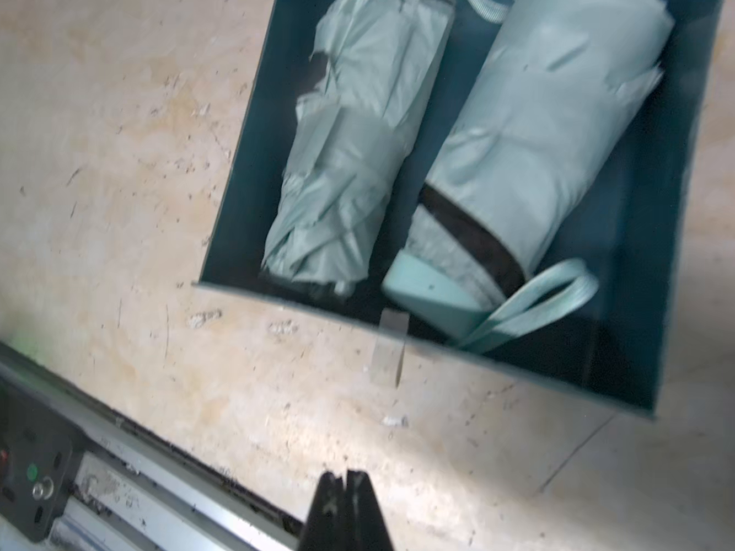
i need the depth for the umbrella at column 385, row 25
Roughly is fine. ~165 millimetres
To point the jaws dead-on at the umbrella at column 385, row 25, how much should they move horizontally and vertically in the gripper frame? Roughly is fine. 23 millimetres to the right; 109 millimetres up
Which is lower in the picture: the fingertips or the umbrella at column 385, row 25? the fingertips
